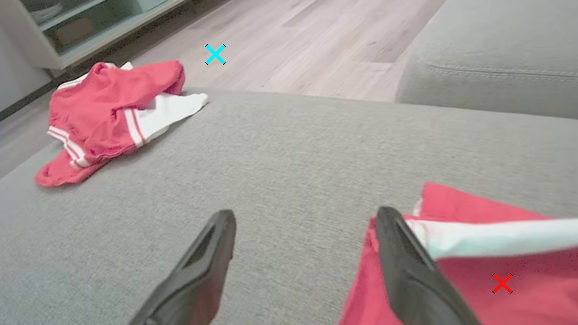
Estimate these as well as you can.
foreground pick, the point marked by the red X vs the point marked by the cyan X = the point marked by the red X
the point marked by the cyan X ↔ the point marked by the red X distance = 1.8 m
